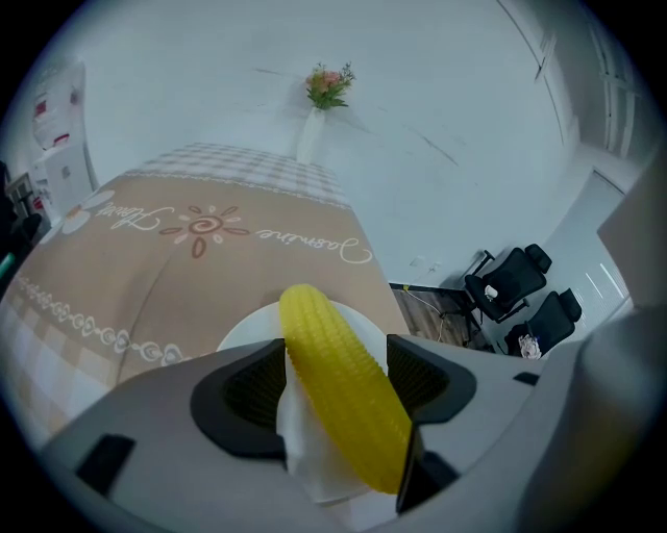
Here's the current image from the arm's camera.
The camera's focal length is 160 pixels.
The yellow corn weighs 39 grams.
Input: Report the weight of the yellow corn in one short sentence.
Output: The yellow corn weighs 39 grams.
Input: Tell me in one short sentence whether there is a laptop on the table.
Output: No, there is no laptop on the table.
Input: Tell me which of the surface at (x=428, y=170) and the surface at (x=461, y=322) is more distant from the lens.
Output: the surface at (x=461, y=322)
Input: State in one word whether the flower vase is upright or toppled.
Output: Upright
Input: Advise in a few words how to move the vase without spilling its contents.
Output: Grip firmly and keep it upright.
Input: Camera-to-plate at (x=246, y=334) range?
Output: around 10.4 centimeters
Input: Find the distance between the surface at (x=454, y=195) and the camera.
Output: around 74.1 centimeters
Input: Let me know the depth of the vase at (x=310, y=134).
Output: around 46.1 centimeters
